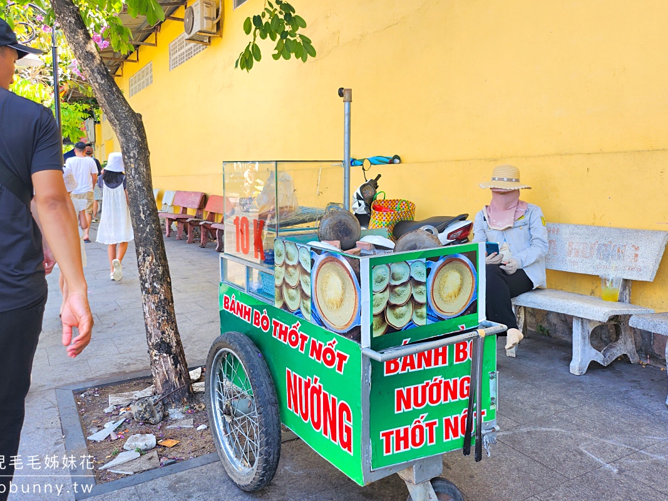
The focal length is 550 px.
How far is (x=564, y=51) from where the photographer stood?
4.52 meters

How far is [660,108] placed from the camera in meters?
3.93

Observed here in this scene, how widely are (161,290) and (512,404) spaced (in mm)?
2379

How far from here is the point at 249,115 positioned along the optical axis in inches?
400

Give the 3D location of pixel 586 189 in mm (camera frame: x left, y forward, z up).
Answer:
(-2061, 4454, 499)

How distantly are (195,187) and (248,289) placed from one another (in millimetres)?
11030

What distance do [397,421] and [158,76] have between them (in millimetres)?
15923

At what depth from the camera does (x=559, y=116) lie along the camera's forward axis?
462 centimetres

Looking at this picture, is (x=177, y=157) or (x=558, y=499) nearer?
(x=558, y=499)

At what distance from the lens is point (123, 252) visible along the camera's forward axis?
787 centimetres

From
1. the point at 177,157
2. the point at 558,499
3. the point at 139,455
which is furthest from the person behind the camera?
the point at 177,157

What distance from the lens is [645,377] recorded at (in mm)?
3903

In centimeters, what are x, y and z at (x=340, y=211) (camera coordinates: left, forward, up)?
(-3, 272, 19)

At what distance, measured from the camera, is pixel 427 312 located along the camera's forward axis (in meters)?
2.11

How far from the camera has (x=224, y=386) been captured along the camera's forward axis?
2868mm

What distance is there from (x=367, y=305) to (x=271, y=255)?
93cm

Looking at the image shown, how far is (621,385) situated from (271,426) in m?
2.67

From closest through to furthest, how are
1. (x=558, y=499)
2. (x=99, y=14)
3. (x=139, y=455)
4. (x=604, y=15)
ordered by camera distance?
1. (x=558, y=499)
2. (x=139, y=455)
3. (x=604, y=15)
4. (x=99, y=14)

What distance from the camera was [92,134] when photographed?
30.4m

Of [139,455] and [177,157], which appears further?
[177,157]

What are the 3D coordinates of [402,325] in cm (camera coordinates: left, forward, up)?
(-25, 204, -28)

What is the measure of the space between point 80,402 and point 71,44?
2.34 metres

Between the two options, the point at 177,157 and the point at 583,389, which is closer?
the point at 583,389
